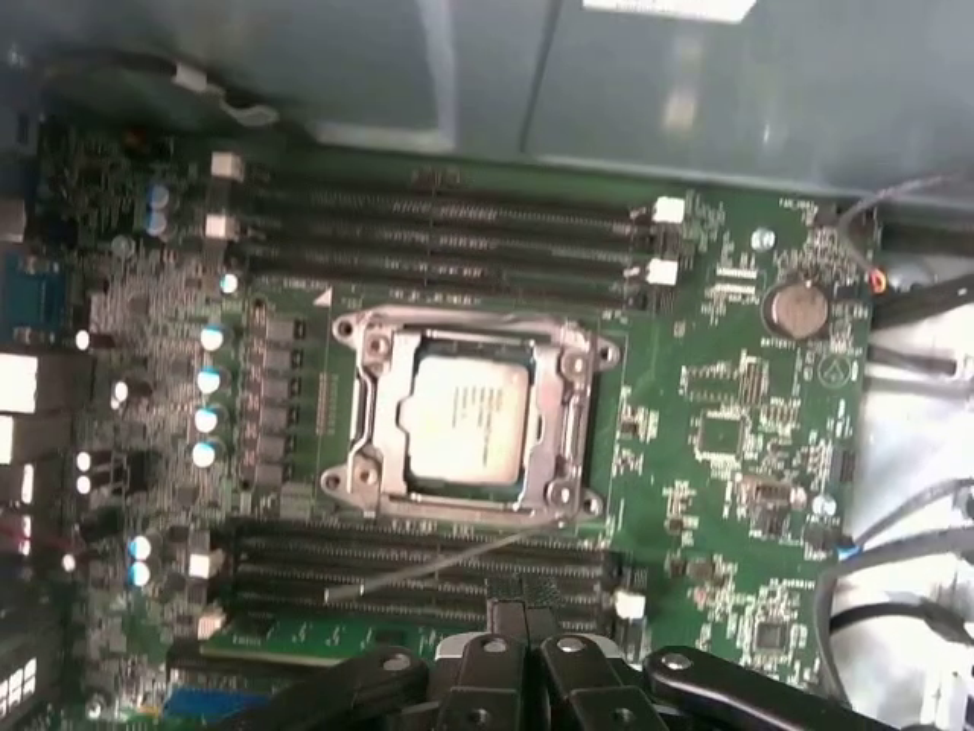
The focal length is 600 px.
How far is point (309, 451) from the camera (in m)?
0.224
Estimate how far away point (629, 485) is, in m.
0.227
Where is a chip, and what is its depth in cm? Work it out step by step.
Pixel: (464, 411)
Edges: (400, 413), (524, 426)
Size in pixels = √((524 − 400)² + (426 − 413)²) = 125 px
Real size ≈ 4.5 cm
Distance from the camera = focal length × real size / size in pixels = 600 × 4.5 / 125 = 21.6 cm
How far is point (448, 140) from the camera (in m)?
0.204
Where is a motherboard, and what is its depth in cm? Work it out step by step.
Pixel: (373, 364)
Edges: (73, 424), (854, 424)
Size in pixels = 854 − 73 = 781 px
Real size ≈ 29.4 cm
Distance from the camera = focal length × real size / size in pixels = 600 × 29.4 / 781 = 22.6 cm
